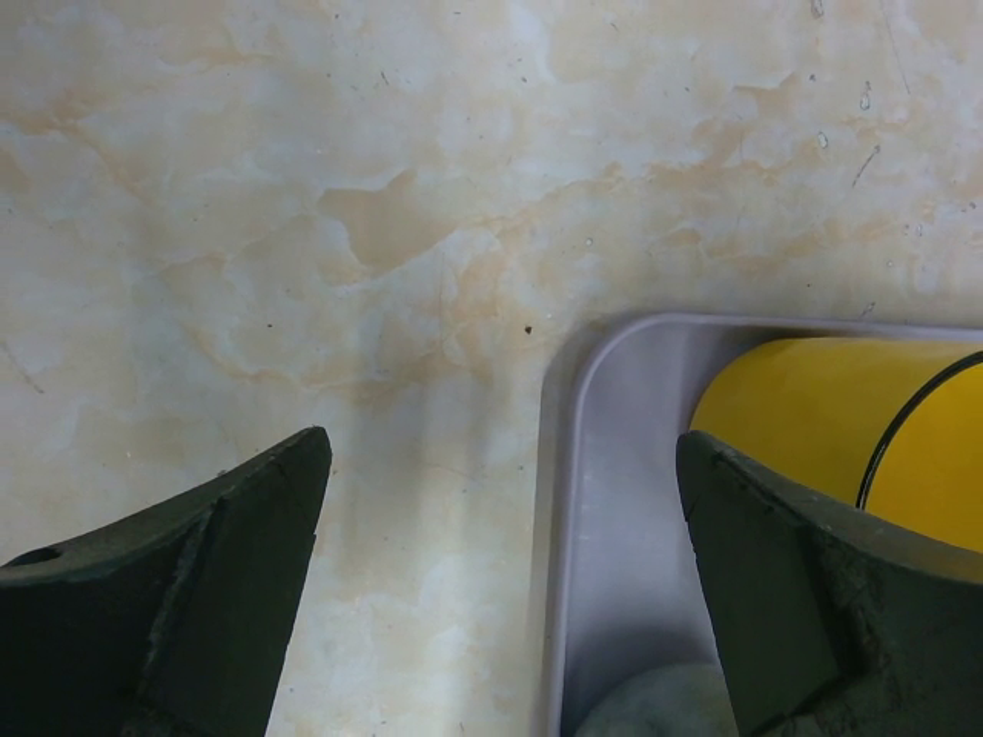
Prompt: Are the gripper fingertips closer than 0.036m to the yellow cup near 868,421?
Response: No.

